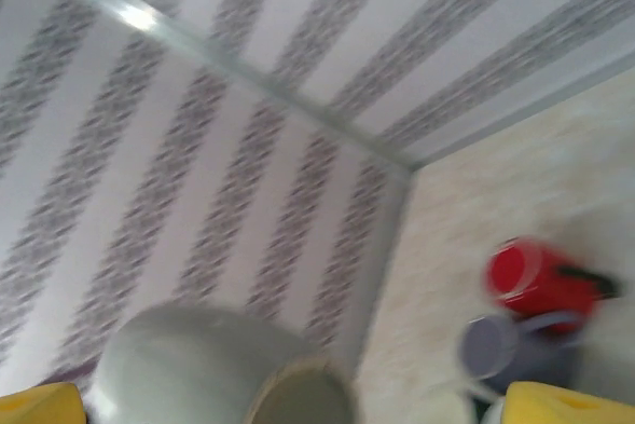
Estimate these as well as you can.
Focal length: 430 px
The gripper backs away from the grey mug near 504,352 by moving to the left.
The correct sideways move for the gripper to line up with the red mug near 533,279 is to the right.
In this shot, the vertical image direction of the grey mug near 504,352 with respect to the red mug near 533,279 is down.
